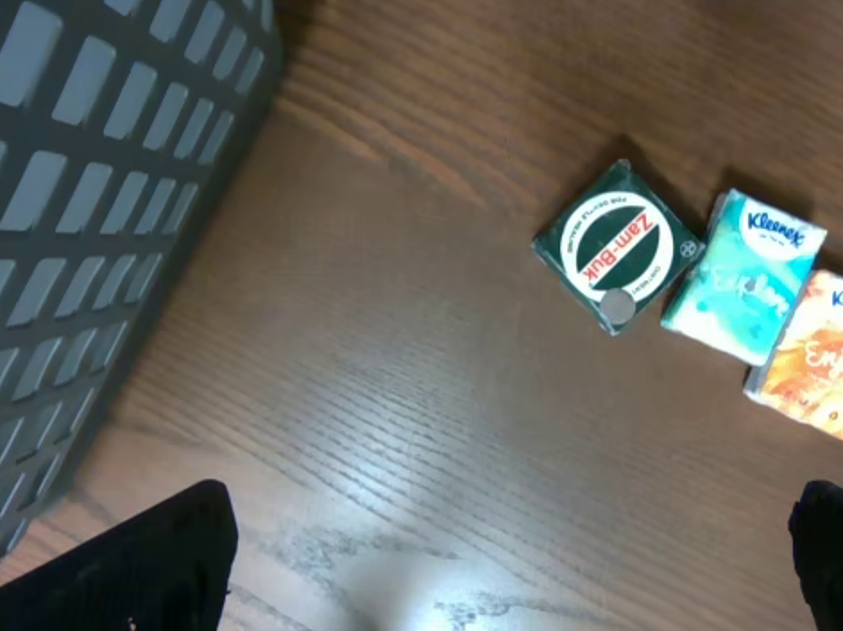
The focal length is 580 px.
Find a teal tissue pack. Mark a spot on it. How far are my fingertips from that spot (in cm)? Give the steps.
Where the fingertips would meet: pixel (501, 515), depth: about 9.5 cm
Teal tissue pack: pixel (731, 308), depth: about 28.0 cm
Ahead = object depth - fingertip depth = 28.0 - 9.5 = 18.5 cm
Right of the fingertips: about 10.9 cm
Down from the fingertips: about -3.5 cm
Straight-line distance = sqrt(ahead^2 + right^2 + down^2) = sqrt(18.5^2 + 10.9^2 + (-3.5)^2) = 21.8 cm
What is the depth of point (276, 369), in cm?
31.7
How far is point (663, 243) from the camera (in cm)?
28.2
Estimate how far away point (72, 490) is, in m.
0.322
